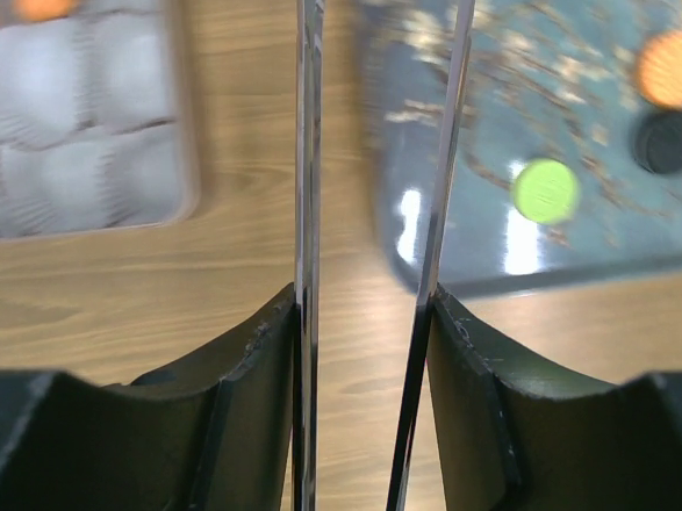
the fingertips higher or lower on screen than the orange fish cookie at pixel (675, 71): Lower
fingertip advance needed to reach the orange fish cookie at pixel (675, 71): 0.197 m
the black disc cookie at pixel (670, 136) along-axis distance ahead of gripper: 0.170 m
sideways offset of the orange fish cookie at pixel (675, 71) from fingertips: 0.209 m right
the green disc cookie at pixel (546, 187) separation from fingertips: 0.213 m
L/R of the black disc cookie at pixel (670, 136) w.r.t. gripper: Right
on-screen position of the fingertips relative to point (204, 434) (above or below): Above
